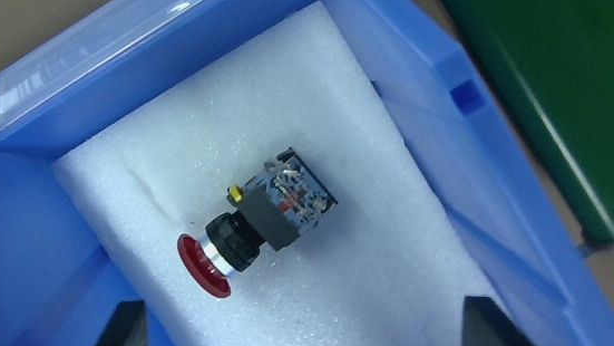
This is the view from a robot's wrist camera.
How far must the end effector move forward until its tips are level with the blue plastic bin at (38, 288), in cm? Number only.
5.8
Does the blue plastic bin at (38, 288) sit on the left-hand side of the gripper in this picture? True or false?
True
